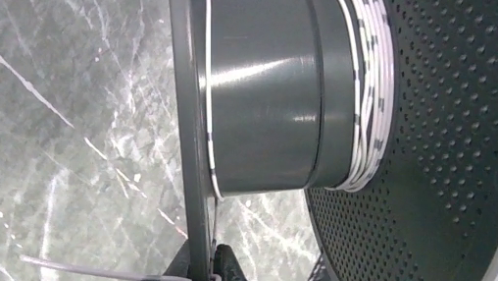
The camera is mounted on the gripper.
Input: Say whether the black round two-flanged plastic spool @ (417, 235) is left of the gripper. Answer yes or no.
Output: No
Input: Range to the black round two-flanged plastic spool @ (417, 235) (inches)? A rough figure will do. Just the number.
Output: 5
